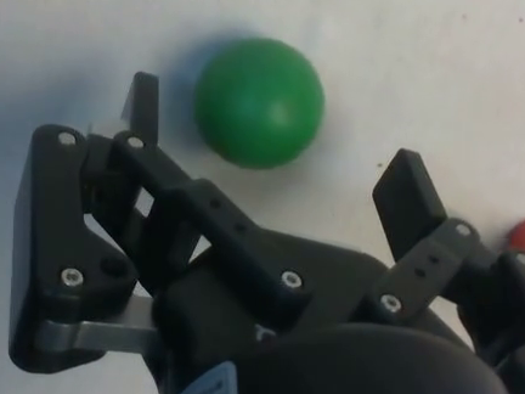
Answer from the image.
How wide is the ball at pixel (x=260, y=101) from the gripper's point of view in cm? 4.4cm.
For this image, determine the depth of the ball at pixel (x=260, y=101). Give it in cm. 23.8cm.
